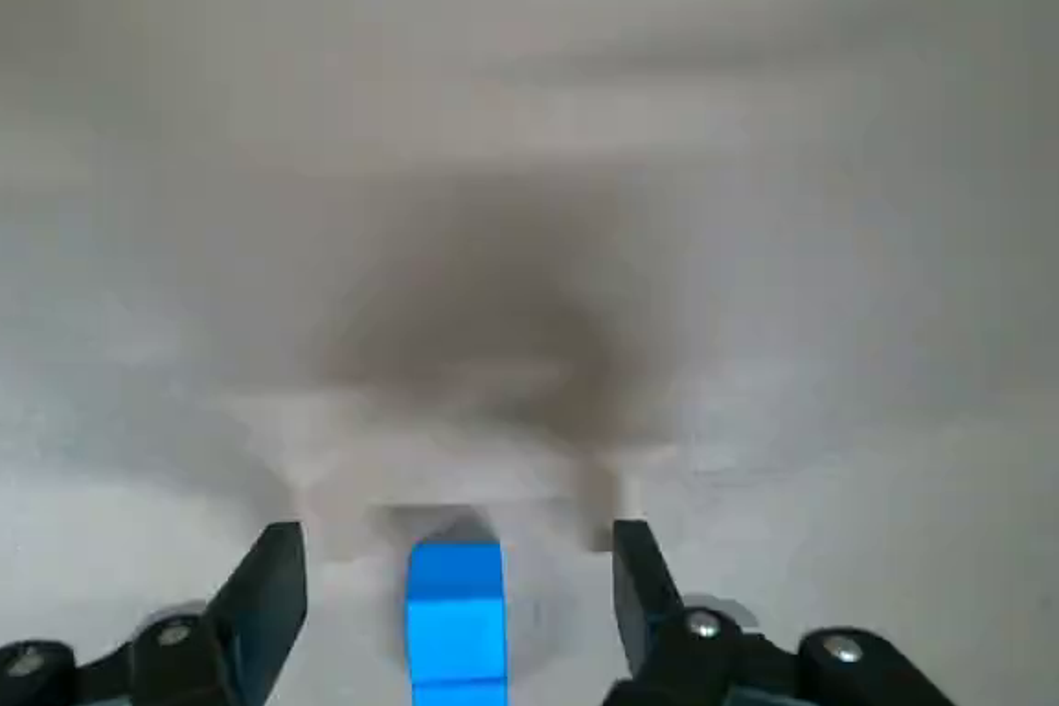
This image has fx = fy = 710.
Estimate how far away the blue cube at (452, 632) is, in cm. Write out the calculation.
Real size ≈ 2.0 cm
Edge pixels: (405, 632), (506, 632)
Size in the image = 506 - 405 = 101 px
Depth = focal length · real size / size in the image = 710 · 2.0 / 101 = 14.1 cm
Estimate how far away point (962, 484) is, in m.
0.16
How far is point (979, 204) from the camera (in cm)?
14.4
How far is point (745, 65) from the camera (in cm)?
13.7
